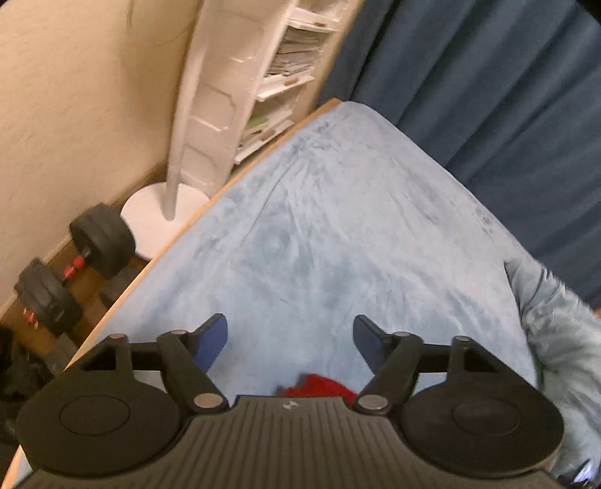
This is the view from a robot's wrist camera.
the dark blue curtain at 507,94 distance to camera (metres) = 0.67
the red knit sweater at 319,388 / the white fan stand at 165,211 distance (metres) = 0.73
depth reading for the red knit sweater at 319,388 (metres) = 0.28
